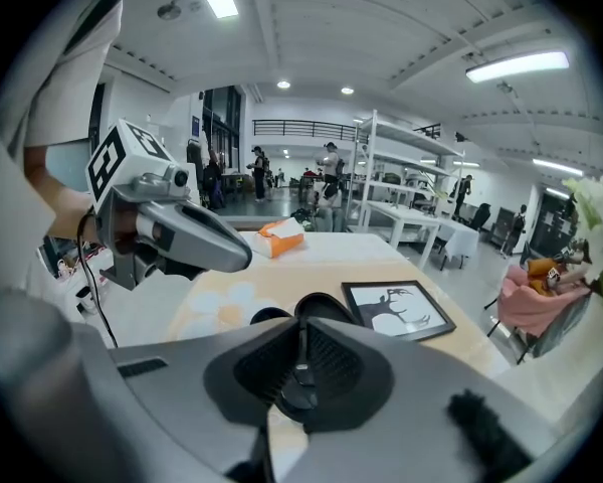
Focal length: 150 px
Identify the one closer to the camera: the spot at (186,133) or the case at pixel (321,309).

The case at pixel (321,309).

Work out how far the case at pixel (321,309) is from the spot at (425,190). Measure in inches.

Roughly 115.3 inches.

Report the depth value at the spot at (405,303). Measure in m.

Roughly 0.261 metres.

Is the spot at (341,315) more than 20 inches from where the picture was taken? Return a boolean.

False

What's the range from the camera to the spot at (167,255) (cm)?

Roughly 10.5 centimetres.

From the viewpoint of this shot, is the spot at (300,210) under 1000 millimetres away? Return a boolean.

False

